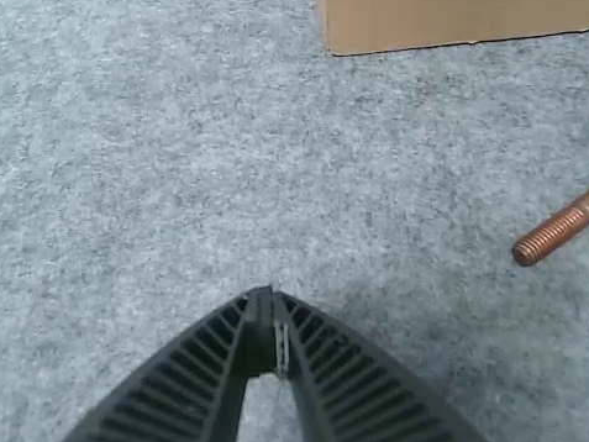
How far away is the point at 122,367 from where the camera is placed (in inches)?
7.28

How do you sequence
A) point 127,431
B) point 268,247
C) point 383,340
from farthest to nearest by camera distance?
point 268,247
point 383,340
point 127,431

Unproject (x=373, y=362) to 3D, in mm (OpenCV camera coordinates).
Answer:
(14, 25, 99)

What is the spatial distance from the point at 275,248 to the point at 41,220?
3.65 inches

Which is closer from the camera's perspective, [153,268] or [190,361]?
[190,361]

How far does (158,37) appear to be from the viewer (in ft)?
0.894

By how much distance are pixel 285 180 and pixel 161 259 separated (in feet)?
0.186

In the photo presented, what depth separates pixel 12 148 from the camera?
240 mm

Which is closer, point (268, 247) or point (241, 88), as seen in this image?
point (268, 247)

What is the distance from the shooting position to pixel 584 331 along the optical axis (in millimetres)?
181

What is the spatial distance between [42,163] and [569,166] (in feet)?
0.699

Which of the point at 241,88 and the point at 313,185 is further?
the point at 241,88

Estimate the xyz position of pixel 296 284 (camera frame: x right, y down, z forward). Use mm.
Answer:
(1, 22, 197)

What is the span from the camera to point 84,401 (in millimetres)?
180

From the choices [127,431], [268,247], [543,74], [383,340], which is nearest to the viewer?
[127,431]

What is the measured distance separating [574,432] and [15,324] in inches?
7.23

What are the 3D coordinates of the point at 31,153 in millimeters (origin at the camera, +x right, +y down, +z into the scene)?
(-111, -28, 238)

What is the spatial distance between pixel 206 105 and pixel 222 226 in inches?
2.53

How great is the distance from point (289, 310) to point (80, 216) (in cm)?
12.9

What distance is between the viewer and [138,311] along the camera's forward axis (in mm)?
195

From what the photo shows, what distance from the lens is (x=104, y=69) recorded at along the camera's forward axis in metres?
0.262

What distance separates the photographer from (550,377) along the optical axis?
0.174 meters

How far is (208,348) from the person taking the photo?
0.354 feet
